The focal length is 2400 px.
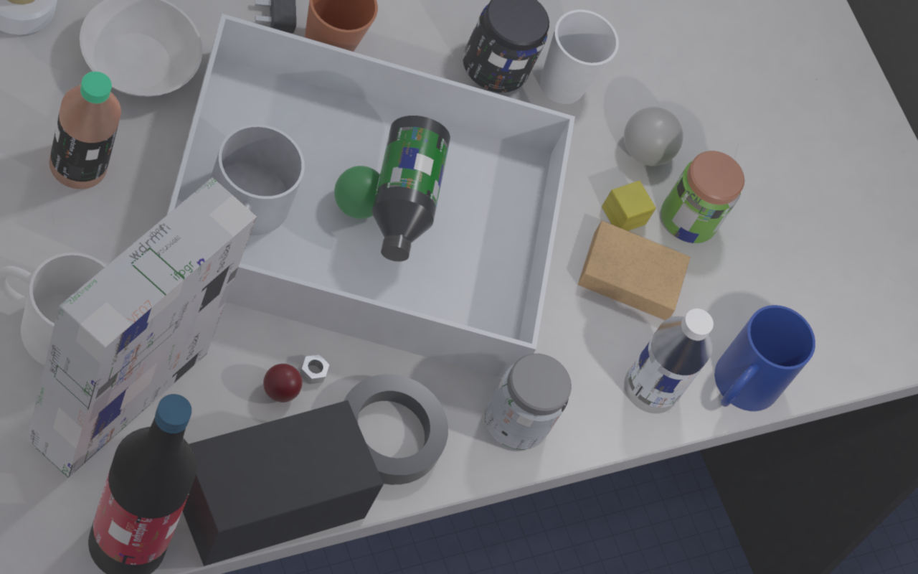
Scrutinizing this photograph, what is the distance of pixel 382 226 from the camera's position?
8.193ft

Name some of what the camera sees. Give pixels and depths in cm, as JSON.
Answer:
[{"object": "block", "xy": [629, 206], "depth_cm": 263.6}, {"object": "box", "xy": [280, 482], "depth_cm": 231.4}]

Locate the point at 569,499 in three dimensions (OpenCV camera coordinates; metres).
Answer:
(0.157, 0.301, 3.405)

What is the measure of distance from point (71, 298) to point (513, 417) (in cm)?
52.0

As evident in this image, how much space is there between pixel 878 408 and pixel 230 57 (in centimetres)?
96.8

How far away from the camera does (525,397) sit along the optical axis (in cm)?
241.8

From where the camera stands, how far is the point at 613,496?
11.237ft

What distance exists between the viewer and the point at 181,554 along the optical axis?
7.691 ft

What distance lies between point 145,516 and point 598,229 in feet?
2.221

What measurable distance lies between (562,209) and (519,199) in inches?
1.99

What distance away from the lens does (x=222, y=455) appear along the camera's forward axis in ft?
7.587

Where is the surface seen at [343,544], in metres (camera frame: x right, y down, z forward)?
(-0.158, 0.353, 3.281)

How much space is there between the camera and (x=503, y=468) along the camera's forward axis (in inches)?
97.72

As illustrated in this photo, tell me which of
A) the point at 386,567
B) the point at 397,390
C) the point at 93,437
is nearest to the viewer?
the point at 93,437

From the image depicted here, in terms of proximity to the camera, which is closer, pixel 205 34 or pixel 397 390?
pixel 397 390

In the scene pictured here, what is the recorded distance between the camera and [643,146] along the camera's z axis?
2.669m

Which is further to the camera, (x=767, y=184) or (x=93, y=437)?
(x=767, y=184)

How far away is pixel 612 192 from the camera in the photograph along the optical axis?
264.1 cm
